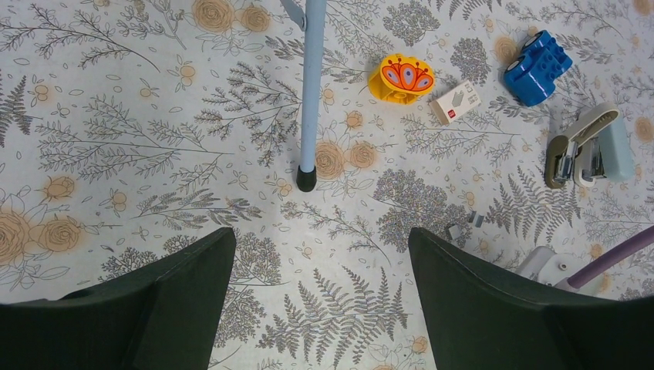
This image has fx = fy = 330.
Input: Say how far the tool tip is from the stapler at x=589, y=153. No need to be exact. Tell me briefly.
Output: My estimate: 449 mm.
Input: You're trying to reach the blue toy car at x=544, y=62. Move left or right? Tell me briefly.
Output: Right, as far as I can tell.
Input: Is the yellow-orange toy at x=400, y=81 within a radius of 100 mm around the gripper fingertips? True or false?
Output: False.
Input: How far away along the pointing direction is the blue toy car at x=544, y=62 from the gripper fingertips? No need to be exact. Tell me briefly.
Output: It's 289 mm.
